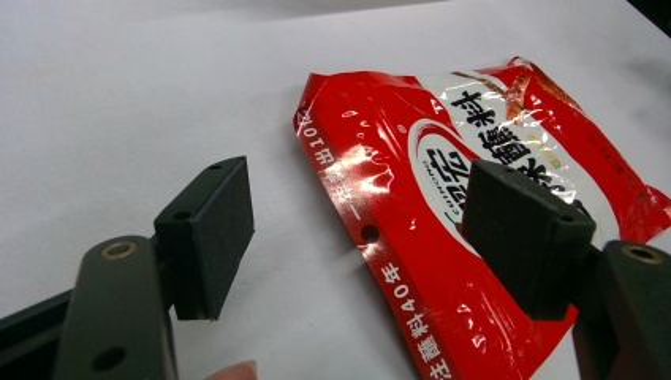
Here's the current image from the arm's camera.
how far away is the point at x=173, y=217 from the camera in this shot
Reply in plain English. The point at x=173, y=217 lies at roughly 7 cm from the camera.
Find the depth of the point at x=317, y=138. Reply in plain English. As far as I can tell, the point at x=317, y=138 is 15 cm from the camera.
Tell me the distance from the viewpoint to the point at x=391, y=117. Reply in plain English. The image puts the point at x=391, y=117 at a depth of 17 cm.
Identify the one closer to the camera: the point at x=119, y=235 or the point at x=469, y=111. Reply in plain English. In the depth comparison of the point at x=119, y=235 and the point at x=469, y=111, the closer one is the point at x=119, y=235.
Range to the point at x=334, y=326? Reply in plain English. The point at x=334, y=326 is at a depth of 13 cm.
Please compute the straight-line distance between the point at x=334, y=326 and the point at x=317, y=138. Reply in plain English. The segment joining the point at x=334, y=326 and the point at x=317, y=138 has a length of 8 cm.
How far off is the point at x=60, y=243 from whoever took this picture? Reply in plain English. As far as I can tell, the point at x=60, y=243 is 12 cm from the camera.
Estimate the true distance between the point at x=469, y=111 and the point at x=173, y=217. Reply in plain English. Taking depth into account, the point at x=469, y=111 and the point at x=173, y=217 are 19 cm apart.
